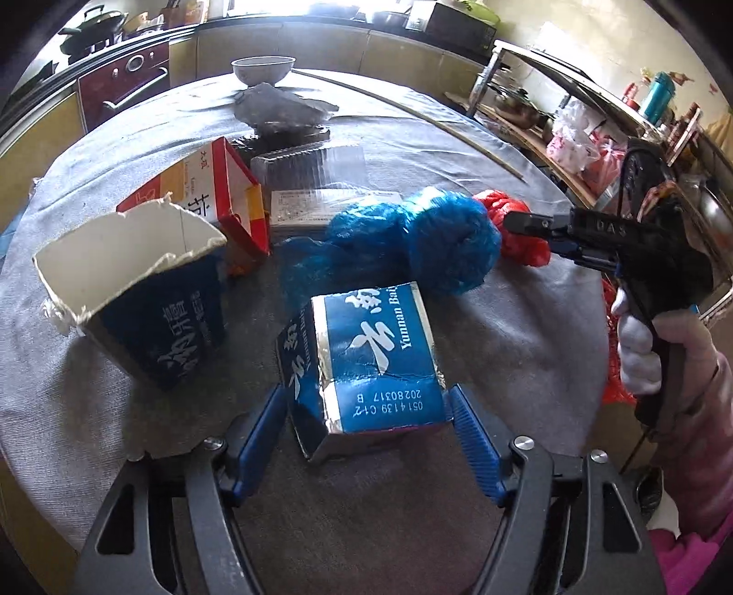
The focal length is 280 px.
<question>What is the distance between the camera and the torn dark blue box at (138, 297)? (Unit: cm) No need to be exact. Write numbers in words.</question>
<answer>Six centimetres.</answer>
<question>What's the distance to the crumpled blue plastic bag at (412, 238) from the camera position? (Unit: cm) No need to be exact. Write numbers in words.</question>
<answer>Fourteen centimetres.</answer>
<question>How long would a straight line from the crumpled blue plastic bag at (412, 238) to the spot at (489, 114) be? (Unit: cm) No need to be exact. Write numbers in words.</question>
<answer>One hundred centimetres.</answer>
<question>What's the 3D distance the spot at (189, 139) to the torn dark blue box at (138, 297)? (Unit: cm) No need to be exact. Write numbers in words.</question>
<answer>Thirty centimetres.</answer>
